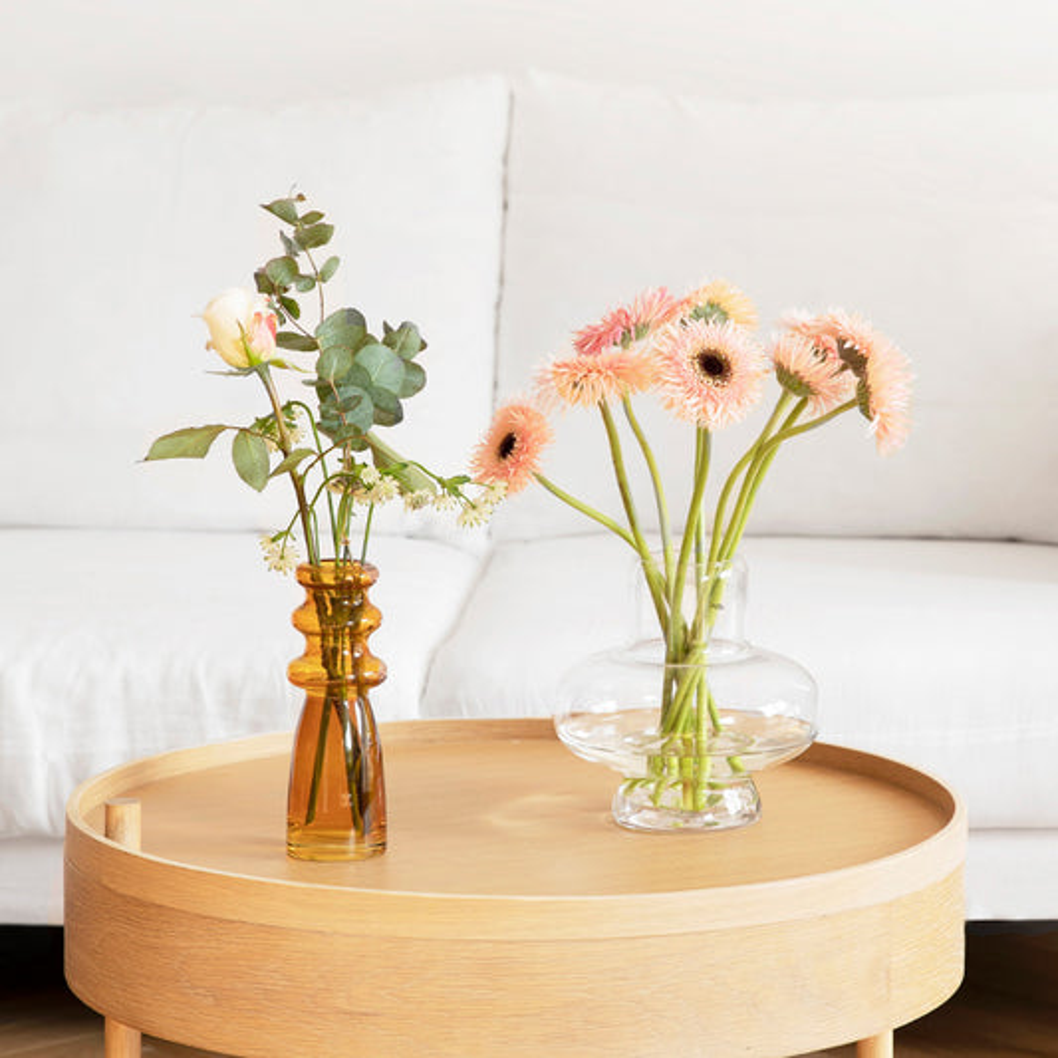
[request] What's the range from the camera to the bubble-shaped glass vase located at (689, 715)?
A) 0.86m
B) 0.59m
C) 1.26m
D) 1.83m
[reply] D
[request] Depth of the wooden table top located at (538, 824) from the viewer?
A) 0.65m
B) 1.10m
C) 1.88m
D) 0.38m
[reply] C
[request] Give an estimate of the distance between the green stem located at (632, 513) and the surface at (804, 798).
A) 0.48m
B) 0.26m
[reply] B
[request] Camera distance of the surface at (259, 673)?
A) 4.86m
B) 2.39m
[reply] B
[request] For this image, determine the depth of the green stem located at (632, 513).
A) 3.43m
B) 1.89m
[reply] B
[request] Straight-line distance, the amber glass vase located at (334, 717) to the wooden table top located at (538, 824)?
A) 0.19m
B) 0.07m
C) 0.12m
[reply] A
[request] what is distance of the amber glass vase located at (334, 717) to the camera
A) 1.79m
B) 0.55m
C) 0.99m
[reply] A
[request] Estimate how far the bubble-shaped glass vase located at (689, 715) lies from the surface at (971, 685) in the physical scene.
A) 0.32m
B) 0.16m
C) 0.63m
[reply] C
